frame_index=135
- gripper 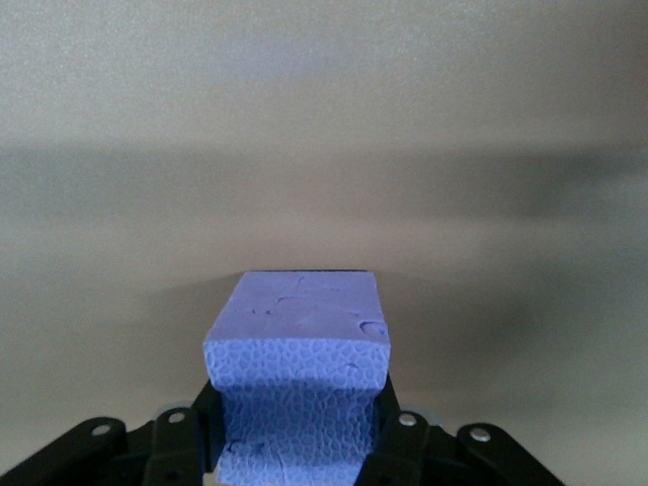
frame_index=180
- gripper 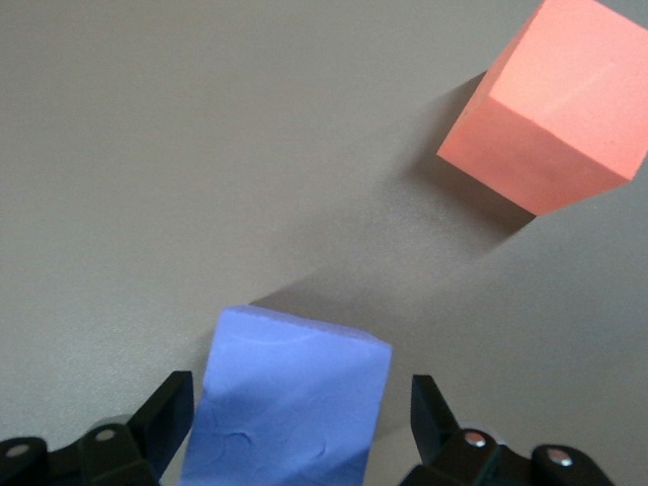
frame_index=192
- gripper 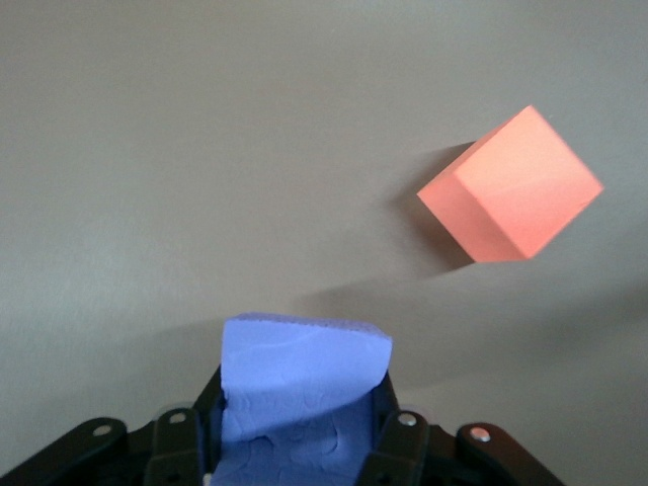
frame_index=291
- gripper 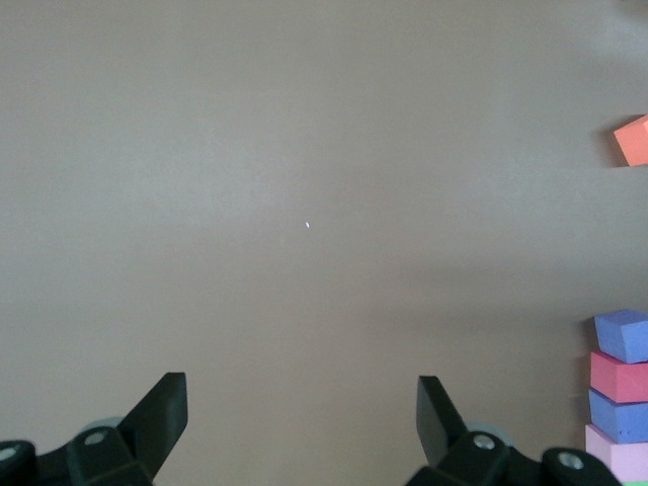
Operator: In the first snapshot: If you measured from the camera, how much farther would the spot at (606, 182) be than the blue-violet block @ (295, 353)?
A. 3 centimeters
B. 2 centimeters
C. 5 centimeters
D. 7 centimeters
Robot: C
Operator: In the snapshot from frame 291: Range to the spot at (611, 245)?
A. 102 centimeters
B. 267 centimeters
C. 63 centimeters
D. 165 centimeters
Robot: C
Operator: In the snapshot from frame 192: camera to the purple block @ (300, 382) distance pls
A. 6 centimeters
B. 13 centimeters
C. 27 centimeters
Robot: B
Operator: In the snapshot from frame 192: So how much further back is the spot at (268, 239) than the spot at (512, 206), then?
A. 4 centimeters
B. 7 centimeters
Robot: A
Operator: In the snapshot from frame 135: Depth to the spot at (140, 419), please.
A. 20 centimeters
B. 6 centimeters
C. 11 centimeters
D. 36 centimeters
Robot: A
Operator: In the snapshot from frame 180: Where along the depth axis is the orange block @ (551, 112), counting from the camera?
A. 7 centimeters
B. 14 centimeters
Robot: B
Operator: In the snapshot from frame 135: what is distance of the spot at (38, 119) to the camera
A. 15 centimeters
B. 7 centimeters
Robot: A
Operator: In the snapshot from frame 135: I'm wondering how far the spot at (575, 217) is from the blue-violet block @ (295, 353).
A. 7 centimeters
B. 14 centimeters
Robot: B
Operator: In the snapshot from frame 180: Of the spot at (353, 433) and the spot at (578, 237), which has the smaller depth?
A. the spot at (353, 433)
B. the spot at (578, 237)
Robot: A
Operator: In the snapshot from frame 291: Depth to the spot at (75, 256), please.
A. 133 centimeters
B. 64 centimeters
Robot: B
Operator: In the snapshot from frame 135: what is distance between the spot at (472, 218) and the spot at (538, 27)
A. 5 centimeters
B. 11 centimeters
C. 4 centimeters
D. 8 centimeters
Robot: D
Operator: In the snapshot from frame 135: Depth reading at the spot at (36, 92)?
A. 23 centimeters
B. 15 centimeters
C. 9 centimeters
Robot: B
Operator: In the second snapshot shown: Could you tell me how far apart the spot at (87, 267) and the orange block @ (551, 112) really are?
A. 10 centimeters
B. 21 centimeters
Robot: B
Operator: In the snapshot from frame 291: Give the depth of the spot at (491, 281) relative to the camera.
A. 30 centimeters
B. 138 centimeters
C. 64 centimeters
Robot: C
